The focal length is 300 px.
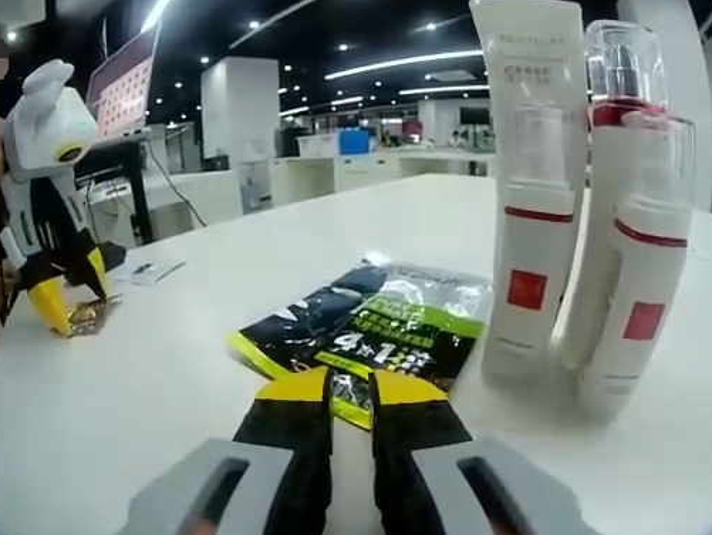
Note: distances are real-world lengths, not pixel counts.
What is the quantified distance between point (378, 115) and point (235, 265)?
5222 mm

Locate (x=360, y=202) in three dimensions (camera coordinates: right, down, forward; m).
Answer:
(0.008, -0.116, 0.533)

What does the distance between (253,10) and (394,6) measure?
177.2 centimetres

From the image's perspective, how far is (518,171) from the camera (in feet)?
0.314

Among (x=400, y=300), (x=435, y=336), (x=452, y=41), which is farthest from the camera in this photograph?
(x=452, y=41)

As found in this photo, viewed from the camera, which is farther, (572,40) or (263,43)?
(263,43)

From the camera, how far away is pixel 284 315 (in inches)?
7.63

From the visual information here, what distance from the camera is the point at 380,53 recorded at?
4.034 metres

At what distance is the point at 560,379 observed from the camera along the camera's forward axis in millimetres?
119

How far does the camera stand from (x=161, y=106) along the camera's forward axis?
13.873 ft

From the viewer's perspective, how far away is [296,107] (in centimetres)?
481.5

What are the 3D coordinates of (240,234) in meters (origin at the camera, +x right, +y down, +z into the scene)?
(-0.157, -0.044, 0.389)

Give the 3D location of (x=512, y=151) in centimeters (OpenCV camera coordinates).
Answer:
(5.9, -4.2, 9.6)

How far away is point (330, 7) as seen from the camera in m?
2.700

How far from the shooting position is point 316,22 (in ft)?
10.015

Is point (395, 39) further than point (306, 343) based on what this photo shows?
Yes

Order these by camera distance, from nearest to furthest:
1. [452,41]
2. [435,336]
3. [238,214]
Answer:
[435,336]
[238,214]
[452,41]

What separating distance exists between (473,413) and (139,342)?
0.677 feet

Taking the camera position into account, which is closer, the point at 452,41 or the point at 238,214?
the point at 238,214

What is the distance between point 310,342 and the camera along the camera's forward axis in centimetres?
16.8

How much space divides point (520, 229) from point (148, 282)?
308mm

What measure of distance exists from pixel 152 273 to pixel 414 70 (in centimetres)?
554.8

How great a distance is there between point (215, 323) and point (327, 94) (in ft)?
18.311
